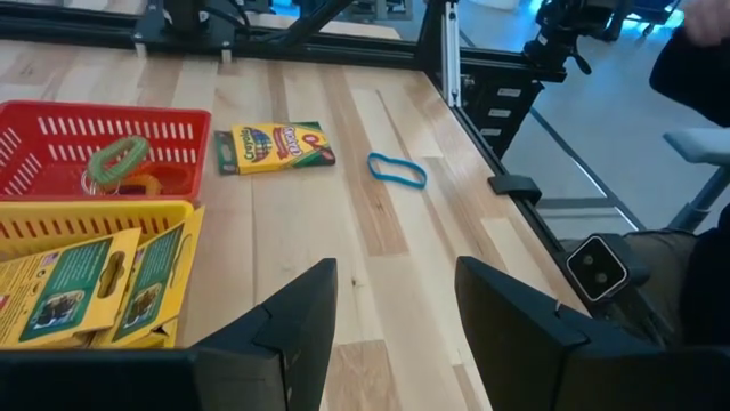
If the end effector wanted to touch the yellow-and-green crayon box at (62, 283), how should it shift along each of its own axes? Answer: Left by 7.4 inches, down by 2.3 inches, forward by 3.5 inches
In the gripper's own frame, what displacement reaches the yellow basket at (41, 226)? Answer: Left by 8.6 inches, down by 1.4 inches, forward by 4.7 inches
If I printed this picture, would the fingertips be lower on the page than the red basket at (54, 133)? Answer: Yes
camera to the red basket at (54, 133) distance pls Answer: About 12.1 inches
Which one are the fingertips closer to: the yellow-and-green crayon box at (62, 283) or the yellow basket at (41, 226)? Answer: The yellow-and-green crayon box
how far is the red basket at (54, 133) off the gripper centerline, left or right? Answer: Left by 10.8 inches
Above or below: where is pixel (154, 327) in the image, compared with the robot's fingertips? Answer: Below
